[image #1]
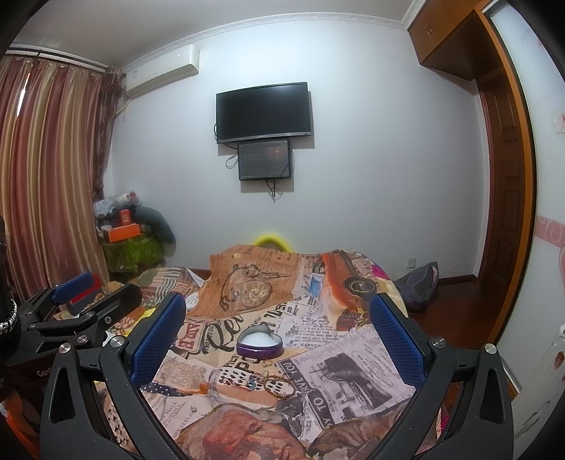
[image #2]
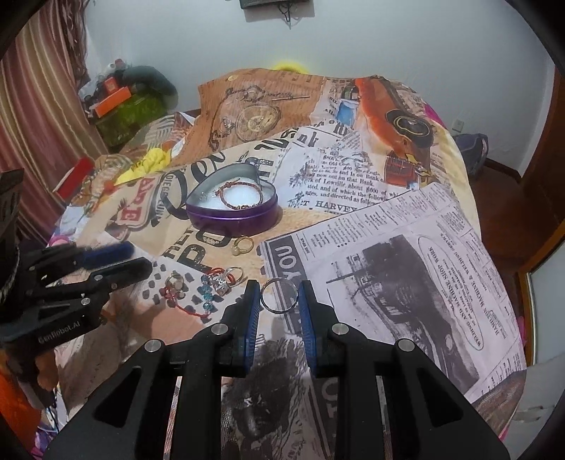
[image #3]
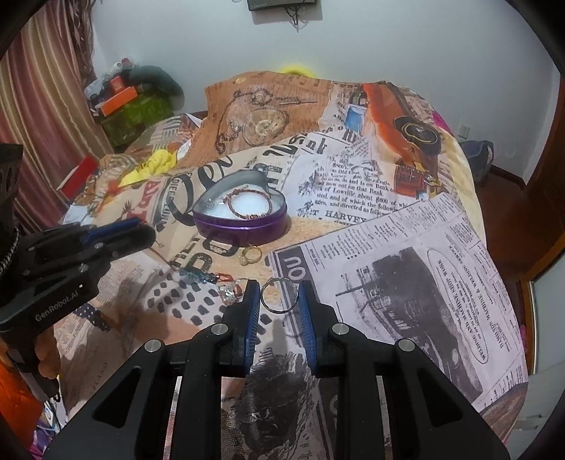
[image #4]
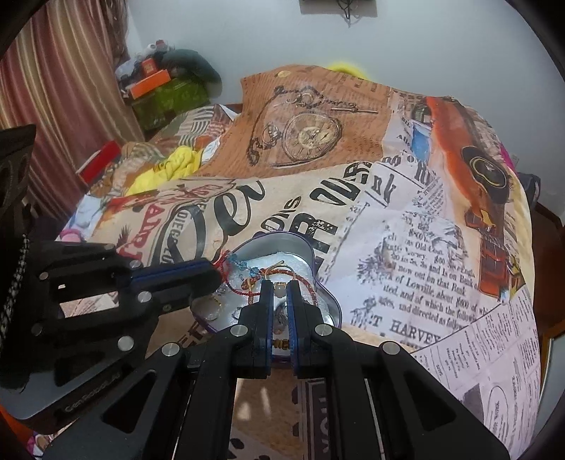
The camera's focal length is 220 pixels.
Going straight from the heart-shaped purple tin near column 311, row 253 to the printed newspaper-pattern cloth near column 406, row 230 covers 0.1 m.
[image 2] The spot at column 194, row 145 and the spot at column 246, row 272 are 0.5 m apart.
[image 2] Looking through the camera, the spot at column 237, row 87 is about 0.5 m away.
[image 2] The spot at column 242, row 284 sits 0.2 m from the camera.
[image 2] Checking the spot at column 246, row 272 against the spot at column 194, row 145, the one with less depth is the spot at column 246, row 272.
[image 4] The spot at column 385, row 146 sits 0.3 m from the camera.
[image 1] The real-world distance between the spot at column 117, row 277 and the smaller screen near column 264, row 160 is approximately 1.6 m.
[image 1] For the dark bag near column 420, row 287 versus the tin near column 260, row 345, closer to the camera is the tin.
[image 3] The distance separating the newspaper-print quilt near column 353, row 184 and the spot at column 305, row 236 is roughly 0.1 m.
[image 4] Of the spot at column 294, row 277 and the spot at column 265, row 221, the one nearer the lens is the spot at column 294, row 277.
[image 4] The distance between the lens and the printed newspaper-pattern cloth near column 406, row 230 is 0.2 m.
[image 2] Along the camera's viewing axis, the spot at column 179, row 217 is 0.3 m out.
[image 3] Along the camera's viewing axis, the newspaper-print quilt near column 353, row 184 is 0.3 m out.
